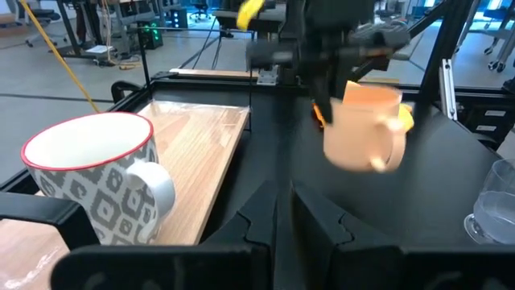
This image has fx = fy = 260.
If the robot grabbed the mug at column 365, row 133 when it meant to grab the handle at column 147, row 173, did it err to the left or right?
Right

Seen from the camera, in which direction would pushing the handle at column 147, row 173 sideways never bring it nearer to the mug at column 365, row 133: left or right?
Left

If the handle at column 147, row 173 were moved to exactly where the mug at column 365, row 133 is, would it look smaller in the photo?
Yes

